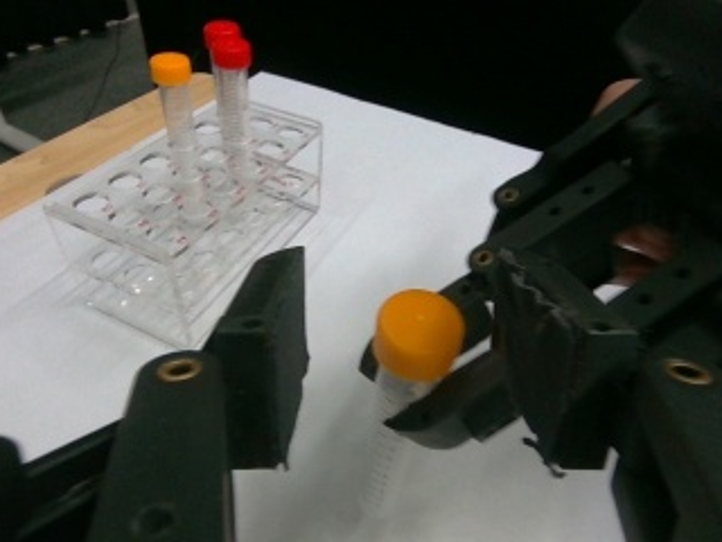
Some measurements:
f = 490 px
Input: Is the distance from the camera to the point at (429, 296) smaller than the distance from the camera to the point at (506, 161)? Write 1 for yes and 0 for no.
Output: 1
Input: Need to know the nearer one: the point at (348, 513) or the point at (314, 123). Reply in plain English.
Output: Looking at the point at (348, 513) and the point at (314, 123), what sits nearer the lens is the point at (348, 513).
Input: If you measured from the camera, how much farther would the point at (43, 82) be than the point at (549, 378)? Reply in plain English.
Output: From the camera, the point at (43, 82) is more distant than the point at (549, 378) by 175.2 centimeters.
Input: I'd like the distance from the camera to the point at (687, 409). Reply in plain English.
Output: The camera sees the point at (687, 409) at a depth of 6.2 centimeters.
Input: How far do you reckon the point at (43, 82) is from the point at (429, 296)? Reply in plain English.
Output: From the point at (43, 82) to the point at (429, 296) it is 222.1 centimeters.
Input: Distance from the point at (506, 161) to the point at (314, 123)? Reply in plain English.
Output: In the real scene, the point at (314, 123) and the point at (506, 161) are separated by 20.2 centimeters, point to point.
